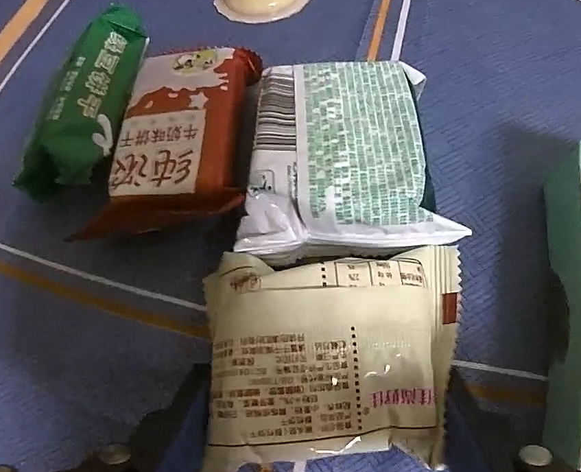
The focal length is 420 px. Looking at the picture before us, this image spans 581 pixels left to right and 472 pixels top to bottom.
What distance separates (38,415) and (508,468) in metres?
0.142

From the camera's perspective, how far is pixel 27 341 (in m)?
0.128

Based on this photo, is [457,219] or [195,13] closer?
[457,219]

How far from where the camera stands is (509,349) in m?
0.117

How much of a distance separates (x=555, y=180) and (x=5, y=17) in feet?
1.082

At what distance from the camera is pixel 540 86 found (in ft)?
0.512

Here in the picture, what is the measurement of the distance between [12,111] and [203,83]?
0.385 ft

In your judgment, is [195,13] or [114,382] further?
[195,13]

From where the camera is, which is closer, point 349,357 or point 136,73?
point 349,357

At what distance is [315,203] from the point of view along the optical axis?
0.113 m

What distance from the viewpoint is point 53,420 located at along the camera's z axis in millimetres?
117

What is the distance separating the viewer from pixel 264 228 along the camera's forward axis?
0.115 meters

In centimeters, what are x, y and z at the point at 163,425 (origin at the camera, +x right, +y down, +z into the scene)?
(-2.9, 4.2, 8.4)

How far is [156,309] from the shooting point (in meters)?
0.130

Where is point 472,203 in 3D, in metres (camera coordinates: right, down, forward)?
(0.063, -0.012, 0.137)

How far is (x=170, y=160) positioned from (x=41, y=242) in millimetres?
67

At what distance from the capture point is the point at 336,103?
127 mm

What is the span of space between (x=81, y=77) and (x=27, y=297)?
0.081 m

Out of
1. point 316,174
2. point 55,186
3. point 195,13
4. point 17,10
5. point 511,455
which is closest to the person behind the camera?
point 511,455

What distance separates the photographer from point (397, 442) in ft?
0.304

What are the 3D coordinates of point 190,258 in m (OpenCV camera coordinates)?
(-0.033, 0.007, 0.136)

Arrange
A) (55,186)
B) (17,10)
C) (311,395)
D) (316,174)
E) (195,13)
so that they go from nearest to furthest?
(311,395) → (316,174) → (55,186) → (195,13) → (17,10)

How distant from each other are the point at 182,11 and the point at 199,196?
12.6 cm
